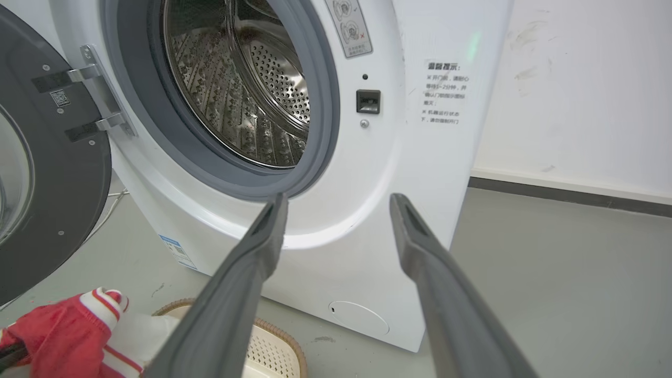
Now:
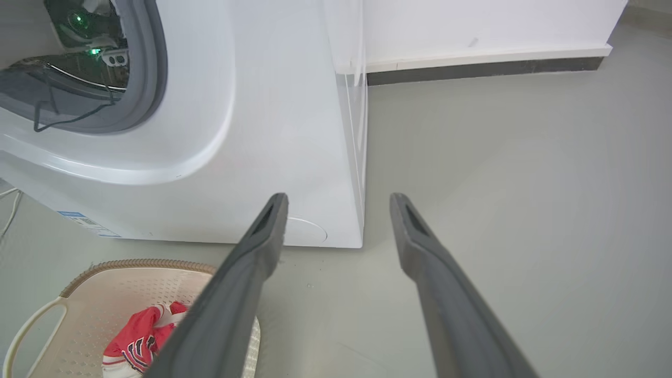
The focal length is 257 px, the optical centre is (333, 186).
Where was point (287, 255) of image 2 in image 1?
[341, 336]
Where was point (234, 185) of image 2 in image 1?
[329, 266]
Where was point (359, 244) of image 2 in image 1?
[416, 349]
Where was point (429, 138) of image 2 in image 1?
[495, 250]
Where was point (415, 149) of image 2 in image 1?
[480, 259]
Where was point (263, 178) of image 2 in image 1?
[357, 269]
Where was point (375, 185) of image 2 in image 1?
hidden
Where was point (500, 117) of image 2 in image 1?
[571, 246]
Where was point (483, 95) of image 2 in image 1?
[554, 219]
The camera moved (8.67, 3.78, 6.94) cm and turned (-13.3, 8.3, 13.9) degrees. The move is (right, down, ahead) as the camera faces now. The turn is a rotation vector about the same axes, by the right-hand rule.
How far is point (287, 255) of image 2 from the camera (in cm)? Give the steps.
Match in image 1: (341, 336)
Lens distortion: small
Without the rotation = (341, 336) rotated by (13.3, -8.3, -13.9) degrees = (330, 263)
Disparity in x = 330 - 287 = 43 px
Pixels from centre = 330 - 333 = -3 px
Depth = (focal length · move right - pixels from centre · move ahead) / disparity = (257 · 8.67 - (-3) · 6.94) / 43 = (2228.19 - (-20.82)) / 43 = 2249.01 / 43 = 52.3 cm
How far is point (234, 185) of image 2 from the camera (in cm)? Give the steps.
Match in image 1: (329, 266)
Lens distortion: small
Without the rotation = (329, 266) rotated by (13.3, -8.3, -13.9) degrees = (304, 208)
Disparity in x = 304 - 234 = 70 px
Pixels from centre = 304 - 333 = -29 px
Depth = (focal length · move right - pixels from centre · move ahead) / disparity = (257 · 8.67 - (-29) · 6.94) / 70 = (2228.19 - (-201.26)) / 70 = 2429.45 / 70 = 34.7 cm
